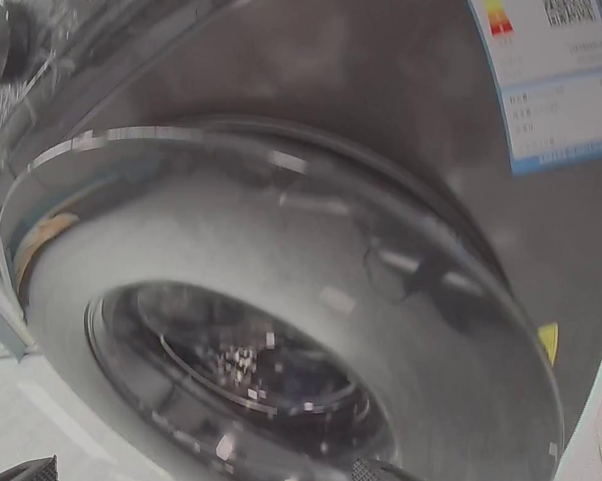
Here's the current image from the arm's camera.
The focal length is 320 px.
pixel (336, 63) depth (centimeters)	14.0
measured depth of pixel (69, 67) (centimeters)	14.6
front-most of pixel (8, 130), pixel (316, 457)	pixel (8, 130)
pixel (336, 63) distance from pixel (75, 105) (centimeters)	14.9
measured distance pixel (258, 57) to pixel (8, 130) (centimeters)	18.8
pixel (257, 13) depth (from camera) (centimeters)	13.2
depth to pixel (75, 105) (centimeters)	16.0
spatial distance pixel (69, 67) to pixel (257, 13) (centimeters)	11.0
